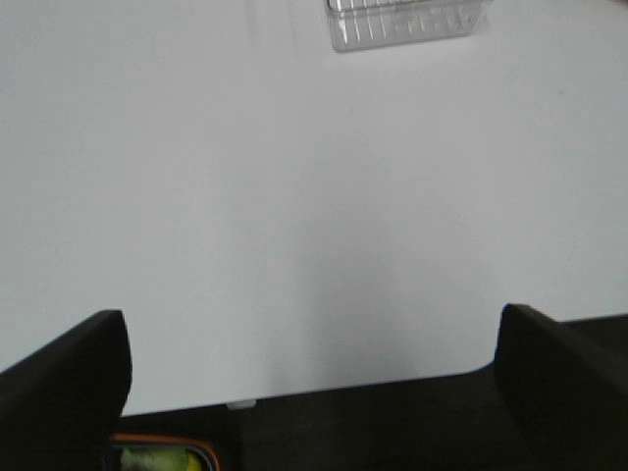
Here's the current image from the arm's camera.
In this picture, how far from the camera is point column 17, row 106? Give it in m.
0.399 m
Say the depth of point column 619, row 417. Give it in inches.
3.1 in
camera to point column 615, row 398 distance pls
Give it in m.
0.079 m
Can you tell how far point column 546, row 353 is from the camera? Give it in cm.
9.9 cm
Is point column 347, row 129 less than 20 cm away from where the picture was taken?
no
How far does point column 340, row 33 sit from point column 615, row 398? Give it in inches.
14.5 in
